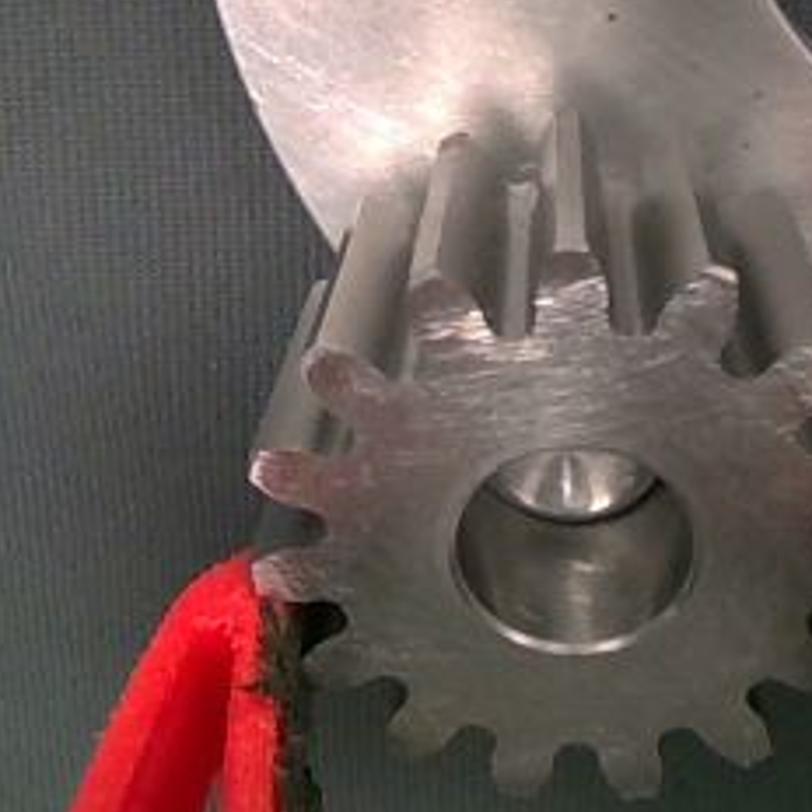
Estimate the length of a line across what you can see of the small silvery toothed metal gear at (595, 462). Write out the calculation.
True size ≈ 3.8 cm
Edges: (489, 734), (699, 199)
Size in pixels = √((699 - 489)² + (734 - 199)²) = 575 px
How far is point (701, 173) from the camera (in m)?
0.114
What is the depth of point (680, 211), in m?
0.084
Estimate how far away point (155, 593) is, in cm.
14.6
